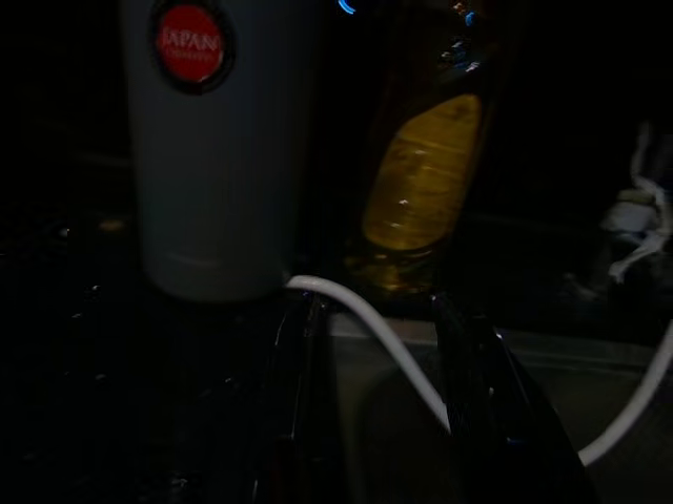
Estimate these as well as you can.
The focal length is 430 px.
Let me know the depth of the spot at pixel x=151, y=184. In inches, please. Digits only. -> 10.3
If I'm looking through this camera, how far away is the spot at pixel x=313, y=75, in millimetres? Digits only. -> 260
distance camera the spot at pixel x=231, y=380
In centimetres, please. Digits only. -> 23.4
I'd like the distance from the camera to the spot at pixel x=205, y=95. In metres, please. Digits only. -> 0.226
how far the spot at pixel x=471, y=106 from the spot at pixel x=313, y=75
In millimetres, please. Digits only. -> 126
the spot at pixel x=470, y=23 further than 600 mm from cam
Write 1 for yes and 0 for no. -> 0
